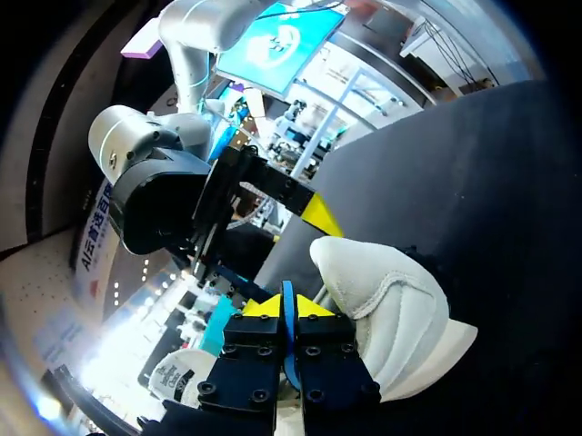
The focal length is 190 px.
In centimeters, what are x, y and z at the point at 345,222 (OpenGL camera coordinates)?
(11.0, 0.0, -37.2)

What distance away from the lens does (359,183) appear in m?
0.392

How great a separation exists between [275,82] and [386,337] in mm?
1546

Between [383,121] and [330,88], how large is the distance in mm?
1587

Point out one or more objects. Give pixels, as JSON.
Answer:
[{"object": "thin blue-edged insole", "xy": [288, 341]}]

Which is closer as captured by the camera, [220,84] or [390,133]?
[390,133]

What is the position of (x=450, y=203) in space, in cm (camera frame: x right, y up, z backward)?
(16.3, 1.9, -14.4)

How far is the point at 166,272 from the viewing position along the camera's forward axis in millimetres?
5009

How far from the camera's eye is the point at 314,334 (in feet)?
0.225

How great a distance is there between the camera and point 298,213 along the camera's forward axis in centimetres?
13.3

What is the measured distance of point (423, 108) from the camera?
132.0 centimetres

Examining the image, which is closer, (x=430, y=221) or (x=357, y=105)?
(x=430, y=221)

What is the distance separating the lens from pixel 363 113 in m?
3.052

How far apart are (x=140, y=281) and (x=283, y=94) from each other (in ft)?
21.503

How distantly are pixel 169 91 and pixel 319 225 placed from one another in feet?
25.112

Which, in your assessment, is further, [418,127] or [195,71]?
[195,71]

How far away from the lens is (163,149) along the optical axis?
0.138m

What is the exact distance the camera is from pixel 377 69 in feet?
3.970
